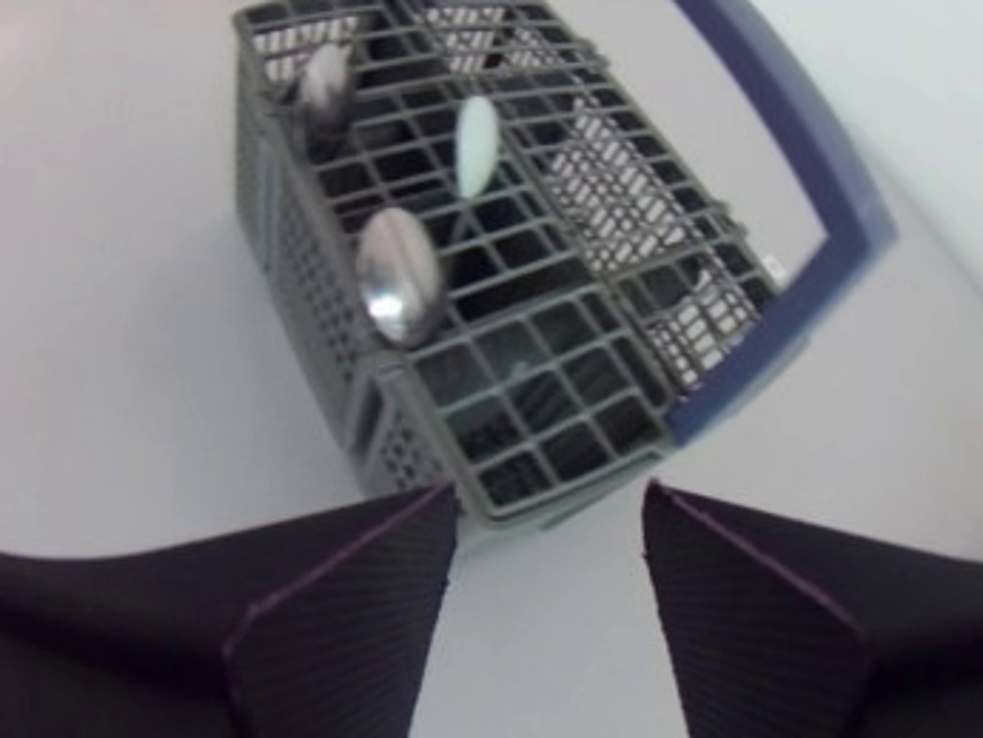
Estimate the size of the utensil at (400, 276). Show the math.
Physical span ~ 3.7 cm
Edges: (400, 209), (400, 343)
Span in the image = 343 - 209 = 134 px
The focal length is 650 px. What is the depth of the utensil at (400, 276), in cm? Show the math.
Depth = focal length * physical span / span in the image = 650 * 3.7 / 134 = 17.9 cm
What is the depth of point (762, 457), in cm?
35.1
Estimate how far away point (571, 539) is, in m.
0.29
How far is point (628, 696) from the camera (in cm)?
25.5
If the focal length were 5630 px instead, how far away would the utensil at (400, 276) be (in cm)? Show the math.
Depth = focal length * physical span / span in the image = 5630 * 3.7 / 134 = 155.5 cm
